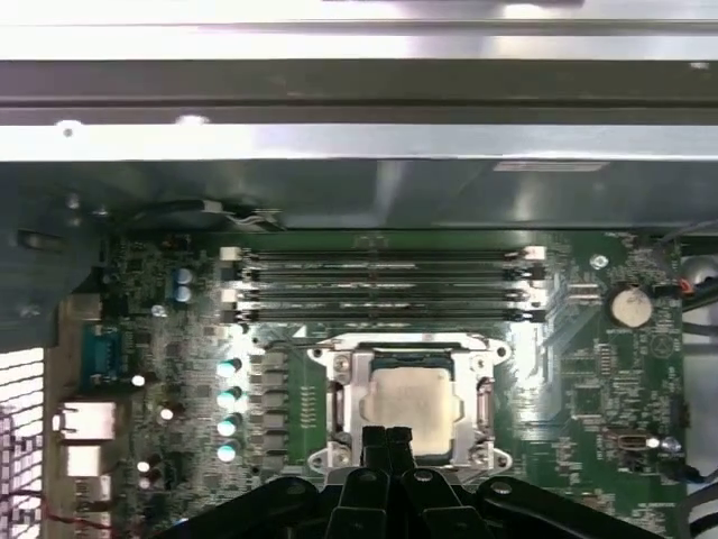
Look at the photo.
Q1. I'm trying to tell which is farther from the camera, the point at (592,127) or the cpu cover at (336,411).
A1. the cpu cover at (336,411)

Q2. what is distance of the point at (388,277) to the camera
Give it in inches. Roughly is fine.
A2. about 9 inches

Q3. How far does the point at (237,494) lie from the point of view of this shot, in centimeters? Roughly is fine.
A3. about 22 centimeters

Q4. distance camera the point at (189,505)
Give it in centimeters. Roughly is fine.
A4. about 22 centimeters

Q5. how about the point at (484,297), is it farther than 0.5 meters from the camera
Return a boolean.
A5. false

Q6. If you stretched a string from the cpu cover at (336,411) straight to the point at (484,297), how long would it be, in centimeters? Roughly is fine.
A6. about 9 centimeters

